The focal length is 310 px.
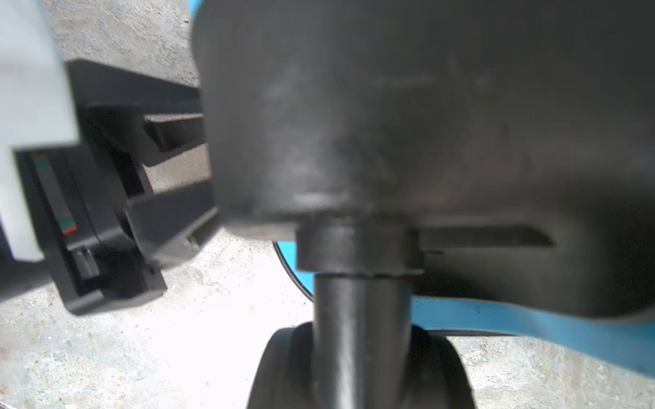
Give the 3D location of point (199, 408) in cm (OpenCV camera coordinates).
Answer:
(-10.1, 15.3, 23.9)

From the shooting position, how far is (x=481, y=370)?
0.720 feet

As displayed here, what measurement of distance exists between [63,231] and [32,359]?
235 millimetres

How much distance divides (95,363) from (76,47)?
0.25 m

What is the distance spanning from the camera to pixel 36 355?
26.0 centimetres

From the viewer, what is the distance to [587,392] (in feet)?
0.69

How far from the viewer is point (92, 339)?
25.6cm

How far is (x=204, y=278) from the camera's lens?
25.3 cm

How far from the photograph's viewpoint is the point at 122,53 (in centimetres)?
28.6

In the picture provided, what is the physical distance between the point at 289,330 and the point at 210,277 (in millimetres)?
207

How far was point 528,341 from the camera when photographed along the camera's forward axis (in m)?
0.22

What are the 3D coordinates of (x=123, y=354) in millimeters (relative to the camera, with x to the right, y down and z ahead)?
(-165, 115, 252)

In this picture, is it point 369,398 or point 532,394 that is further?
point 532,394

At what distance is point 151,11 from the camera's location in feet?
0.95

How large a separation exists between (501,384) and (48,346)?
36.7 centimetres

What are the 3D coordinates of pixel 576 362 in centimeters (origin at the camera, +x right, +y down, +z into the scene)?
(19.2, 11.3, 21.3)

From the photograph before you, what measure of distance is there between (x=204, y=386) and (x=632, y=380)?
332 mm

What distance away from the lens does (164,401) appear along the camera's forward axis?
0.798 feet

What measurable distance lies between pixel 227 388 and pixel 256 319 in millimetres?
56
